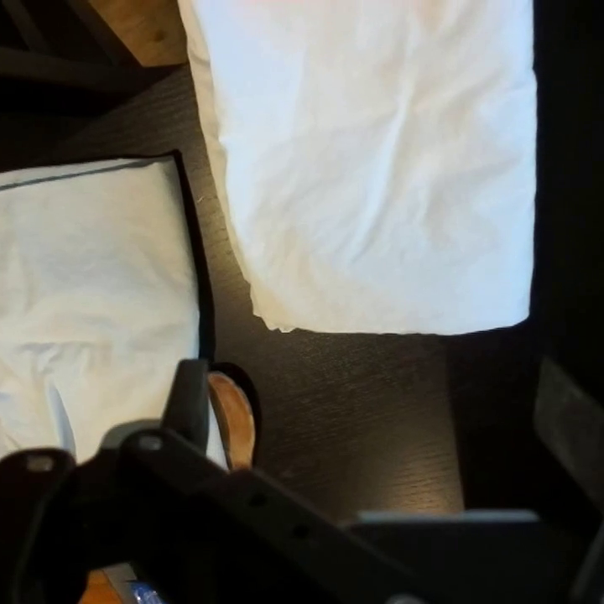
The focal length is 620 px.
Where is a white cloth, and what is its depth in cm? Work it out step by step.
Location: (382, 176)
Edges: (210, 167), (535, 167)
Apparent size = 535 - 210 = 325 px
Physical size ≈ 18.4 cm
Depth = focal length · physical size / apparent size = 620 · 18.4 / 325 = 35.1 cm
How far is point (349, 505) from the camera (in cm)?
51.2
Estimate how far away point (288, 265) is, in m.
0.367
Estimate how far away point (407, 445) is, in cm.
47.4
